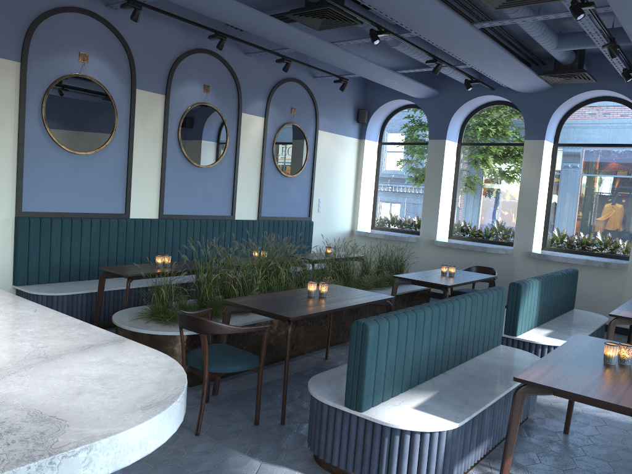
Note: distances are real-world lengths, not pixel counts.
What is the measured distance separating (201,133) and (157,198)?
1.08 meters

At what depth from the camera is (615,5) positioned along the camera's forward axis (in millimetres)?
4686

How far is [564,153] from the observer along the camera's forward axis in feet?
27.9

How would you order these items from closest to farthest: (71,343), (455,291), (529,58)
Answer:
(71,343), (455,291), (529,58)

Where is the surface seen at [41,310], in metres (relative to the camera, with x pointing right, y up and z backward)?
(-1.05, -0.28, -2.10)

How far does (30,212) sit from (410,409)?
4.46m

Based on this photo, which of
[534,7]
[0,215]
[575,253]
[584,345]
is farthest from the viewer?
[575,253]

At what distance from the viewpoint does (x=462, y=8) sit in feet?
21.0

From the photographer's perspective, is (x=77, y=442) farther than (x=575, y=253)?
No

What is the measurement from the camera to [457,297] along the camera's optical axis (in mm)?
3982

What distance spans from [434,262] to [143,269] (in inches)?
215

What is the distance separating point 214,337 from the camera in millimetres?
4491

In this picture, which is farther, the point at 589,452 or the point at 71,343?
the point at 589,452

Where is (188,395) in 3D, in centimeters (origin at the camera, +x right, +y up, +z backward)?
(-98, -122, -422)

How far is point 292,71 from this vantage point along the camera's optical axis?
28.0ft

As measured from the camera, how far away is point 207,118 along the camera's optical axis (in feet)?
24.0

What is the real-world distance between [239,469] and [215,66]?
5594 millimetres

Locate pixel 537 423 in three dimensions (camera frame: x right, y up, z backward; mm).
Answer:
(1697, -1432, -4199)

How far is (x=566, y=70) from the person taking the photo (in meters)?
7.21

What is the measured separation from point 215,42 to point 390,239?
455cm

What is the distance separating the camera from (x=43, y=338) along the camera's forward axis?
1.74 meters

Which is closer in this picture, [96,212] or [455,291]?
[96,212]

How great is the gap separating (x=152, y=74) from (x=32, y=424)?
20.0 ft
